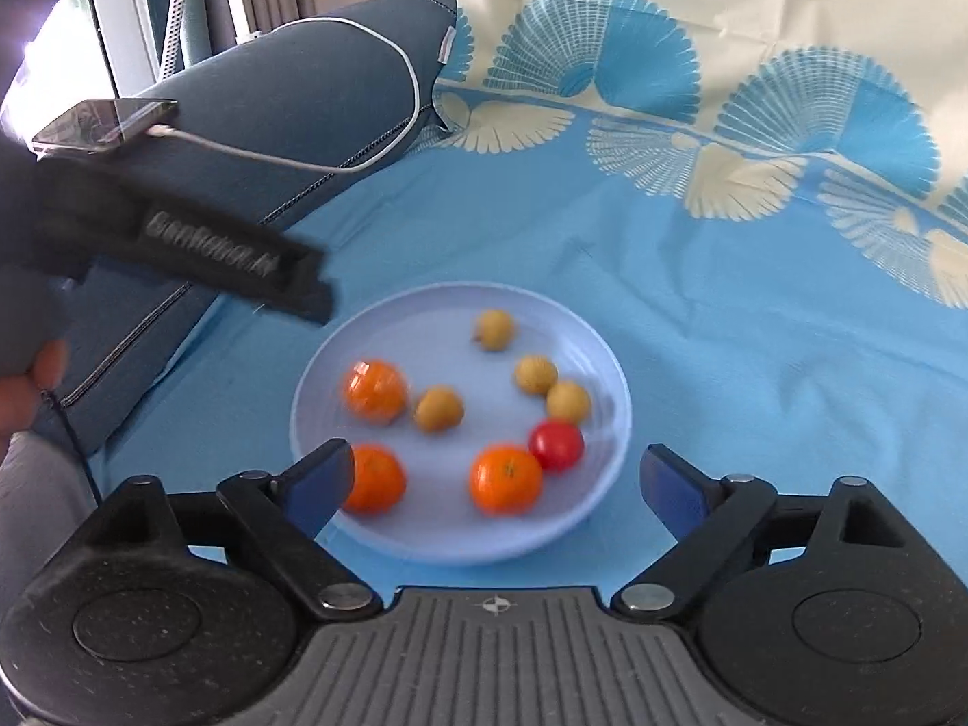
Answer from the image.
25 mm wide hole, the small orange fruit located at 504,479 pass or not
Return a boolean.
False
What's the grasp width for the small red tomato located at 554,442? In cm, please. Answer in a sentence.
The width across the small red tomato located at 554,442 works out to 2.8 cm.
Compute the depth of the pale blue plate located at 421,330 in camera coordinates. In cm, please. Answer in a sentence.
The depth of the pale blue plate located at 421,330 is 34.4 cm.
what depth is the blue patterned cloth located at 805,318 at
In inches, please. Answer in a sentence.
In camera coordinates, the blue patterned cloth located at 805,318 has a depth of 13.9 in.
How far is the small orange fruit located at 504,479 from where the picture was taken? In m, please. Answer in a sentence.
The distance from the camera to the small orange fruit located at 504,479 is 0.248 m.
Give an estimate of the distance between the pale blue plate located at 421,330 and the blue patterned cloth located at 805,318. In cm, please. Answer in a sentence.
The pale blue plate located at 421,330 and the blue patterned cloth located at 805,318 sit about 29.4 cm from each other.
